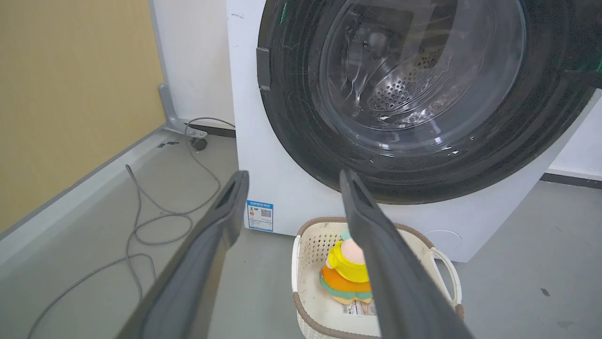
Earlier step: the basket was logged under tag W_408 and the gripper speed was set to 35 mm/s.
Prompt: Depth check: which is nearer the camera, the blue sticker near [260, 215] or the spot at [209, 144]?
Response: The blue sticker near [260, 215].

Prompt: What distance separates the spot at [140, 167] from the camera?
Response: Approximately 922 mm.

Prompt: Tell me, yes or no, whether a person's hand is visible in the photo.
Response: No, no hand is visible.

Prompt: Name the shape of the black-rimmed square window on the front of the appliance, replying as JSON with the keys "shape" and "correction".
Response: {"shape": "round", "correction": "The black-rimmed window is round, not square."}

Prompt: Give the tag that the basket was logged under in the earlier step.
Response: The basket was logged under tag W_408.

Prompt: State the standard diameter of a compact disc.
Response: 12 centimetres

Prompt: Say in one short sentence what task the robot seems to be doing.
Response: The gripper seems to be reaching for the items in a basket in front of a washing machine.

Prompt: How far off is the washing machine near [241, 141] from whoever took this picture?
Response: Approximately 488 mm.

